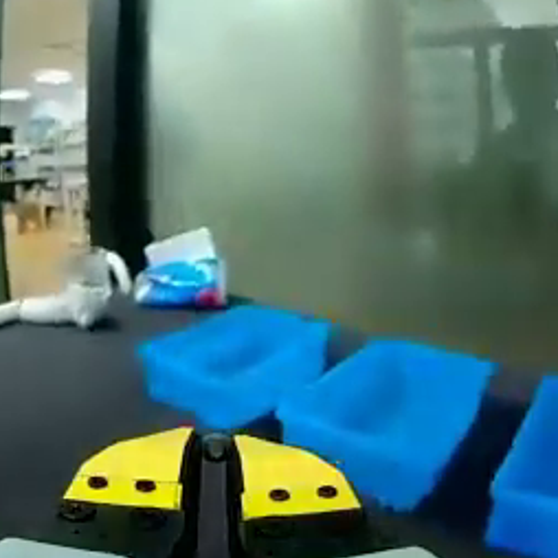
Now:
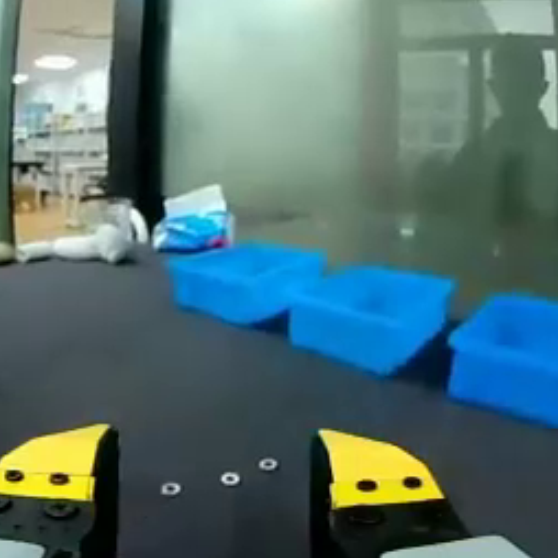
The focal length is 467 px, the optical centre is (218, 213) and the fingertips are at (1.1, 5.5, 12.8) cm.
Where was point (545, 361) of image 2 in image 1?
out of view
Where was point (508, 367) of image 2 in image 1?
out of view
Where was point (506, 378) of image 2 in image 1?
out of view
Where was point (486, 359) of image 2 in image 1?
[535, 511]
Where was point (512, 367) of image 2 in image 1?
out of view
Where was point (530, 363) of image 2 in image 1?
out of view
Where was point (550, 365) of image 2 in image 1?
out of view
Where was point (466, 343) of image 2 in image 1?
[511, 494]
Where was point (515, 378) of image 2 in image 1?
out of view
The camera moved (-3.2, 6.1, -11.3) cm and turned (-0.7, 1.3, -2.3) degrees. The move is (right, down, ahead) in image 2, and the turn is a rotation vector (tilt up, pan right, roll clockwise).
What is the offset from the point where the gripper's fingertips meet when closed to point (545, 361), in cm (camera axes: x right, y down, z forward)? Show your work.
Match in image 1: out of view, so can't triangulate
Depth by eye ~ 25.6 cm
Right of the camera ~ 23.0 cm
Down from the camera ~ 10.4 cm
Offset = (right, down, depth) - fingertips = (23.0, 10.4, 25.6) - (1.1, 5.5, 12.8) = (21.9, 4.9, 12.8) cm
Is that point where the fingertips would close? no
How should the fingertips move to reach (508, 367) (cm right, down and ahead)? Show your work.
Match in image 1: out of view, so can't triangulate
Depth by eye ~ 27.6 cm
Right of the camera ~ 20.9 cm
Down from the camera ~ 11.1 cm
Offset = (right, down, depth) - fingertips = (20.9, 11.1, 27.6) - (1.1, 5.5, 12.8) = (19.8, 5.6, 14.8) cm
Is that point where the fingertips would close? no
